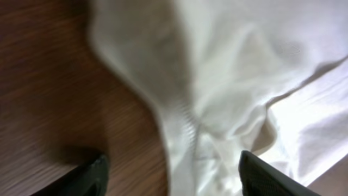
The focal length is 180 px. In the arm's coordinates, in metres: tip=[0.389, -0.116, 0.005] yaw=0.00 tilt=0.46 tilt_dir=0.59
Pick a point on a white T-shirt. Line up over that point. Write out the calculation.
White T-shirt: at (217, 98)
Spot straight below the gripper: (163, 147)
Error right in the image ≈ 0.038 m
Error up in the image ≈ 0.028 m
Image right, in the arm's axes = (cos(yaw), sin(yaw)) = (cos(0.00), sin(0.00)) = (1.000, 0.000)
Image up, in the arm's axes = (-sin(yaw), cos(yaw)) = (0.000, 1.000)
Move = error right × image right + error up × image up = 0.038 × (1.000, 0.000) + 0.028 × (0.000, 1.000) = (0.038, 0.028) m
Goal = tip + move = (0.389, -0.116) + (0.038, 0.028) = (0.427, -0.088) m
Length of the move = √(0.038² + 0.028²) = 0.047 m
Lined up to begin with (within 0.02 m)? 0.047 ≥ 0.02, so no
